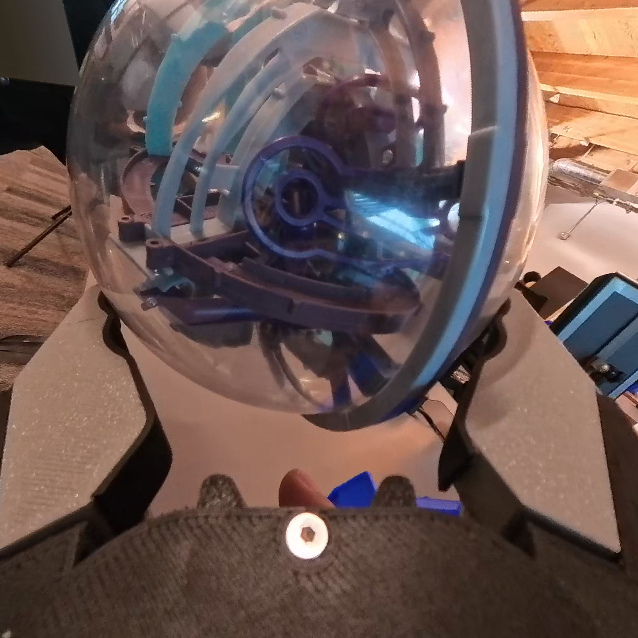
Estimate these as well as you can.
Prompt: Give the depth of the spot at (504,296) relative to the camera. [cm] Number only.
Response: 8.8

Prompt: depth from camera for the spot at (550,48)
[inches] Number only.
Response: 165.2

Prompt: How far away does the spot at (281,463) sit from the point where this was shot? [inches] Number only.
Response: 15.7

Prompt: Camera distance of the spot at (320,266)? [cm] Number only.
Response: 8.0

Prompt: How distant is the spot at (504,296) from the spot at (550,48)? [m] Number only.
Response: 6.030

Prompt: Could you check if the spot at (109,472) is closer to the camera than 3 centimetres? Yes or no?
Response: No

